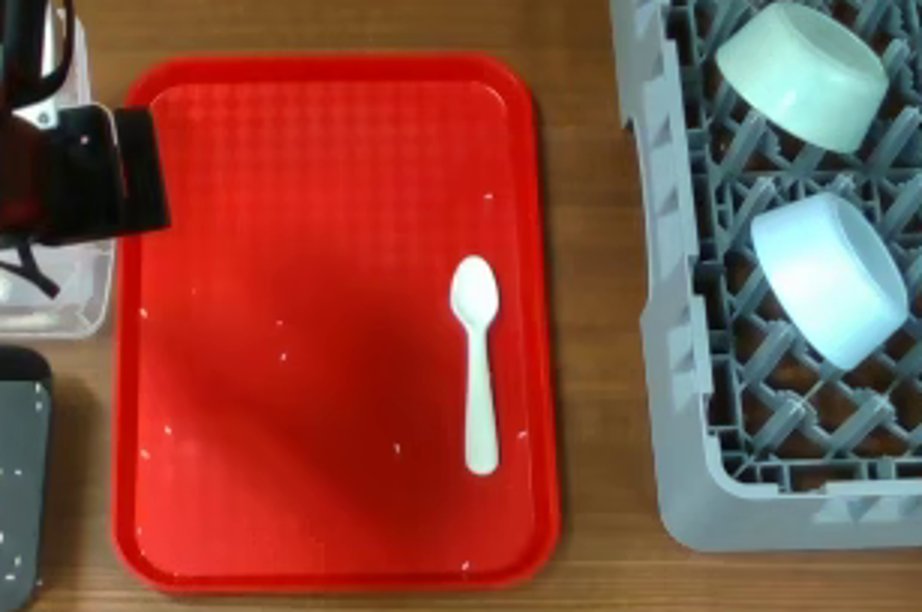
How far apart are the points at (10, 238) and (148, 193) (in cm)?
7.7
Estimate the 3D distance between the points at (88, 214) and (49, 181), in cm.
5.0
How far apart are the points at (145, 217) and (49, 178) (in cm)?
7.8
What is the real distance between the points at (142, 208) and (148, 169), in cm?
2.1
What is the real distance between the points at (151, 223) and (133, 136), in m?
0.048
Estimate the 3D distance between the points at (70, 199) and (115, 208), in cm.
2.4
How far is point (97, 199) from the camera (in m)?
0.718
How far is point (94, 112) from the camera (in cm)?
71.3
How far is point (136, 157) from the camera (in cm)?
73.5
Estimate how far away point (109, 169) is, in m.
0.716
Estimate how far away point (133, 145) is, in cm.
73.4
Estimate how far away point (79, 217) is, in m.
0.720
